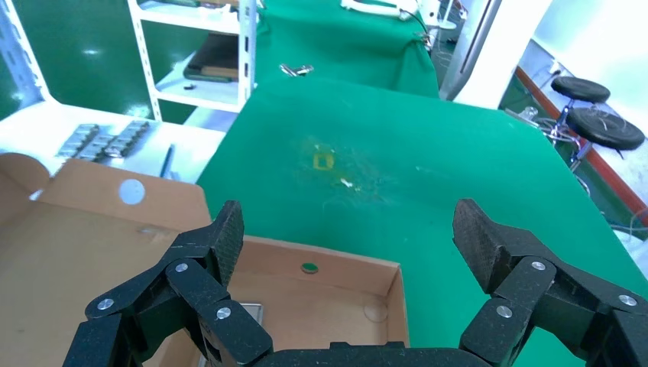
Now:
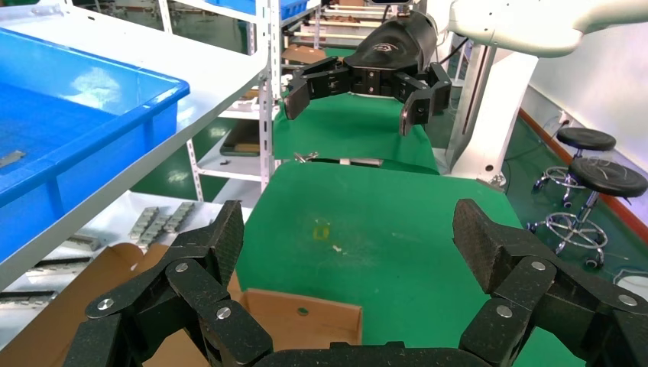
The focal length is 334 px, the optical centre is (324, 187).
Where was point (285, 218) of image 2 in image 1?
[274, 141]
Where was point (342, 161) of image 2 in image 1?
hidden
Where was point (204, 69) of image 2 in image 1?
out of view
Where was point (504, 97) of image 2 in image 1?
[513, 31]
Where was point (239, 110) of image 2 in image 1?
[208, 19]
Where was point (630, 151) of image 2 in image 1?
[621, 105]
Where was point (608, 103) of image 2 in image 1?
[606, 53]
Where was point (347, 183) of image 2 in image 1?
[352, 104]
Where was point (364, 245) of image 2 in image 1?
[382, 179]
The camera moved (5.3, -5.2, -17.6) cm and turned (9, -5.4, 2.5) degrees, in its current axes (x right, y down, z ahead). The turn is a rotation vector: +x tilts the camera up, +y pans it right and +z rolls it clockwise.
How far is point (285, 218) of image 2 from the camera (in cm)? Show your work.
Match in image 1: (274, 141)
Lens distortion: small
Without the rotation = (274, 141) rotated by (-9, 5.4, -2.5) degrees = (305, 195)
Shift in y = 195 − 218 = -23 px
Pixels from centre = 195 − 187 = 8 px
Depth = (focal length × move down − pixels from centre × move ahead) ÷ shift = (334 × (-5.2) − 8 × (-17.6)) ÷ (-23) = (-1736.8 − (-140.8)) ÷ (-23) = -1596 ÷ (-23) = 69.4 cm
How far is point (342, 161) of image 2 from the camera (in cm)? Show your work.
Match in image 1: hidden, so can't triangulate
Depth ≈ 143.1 cm
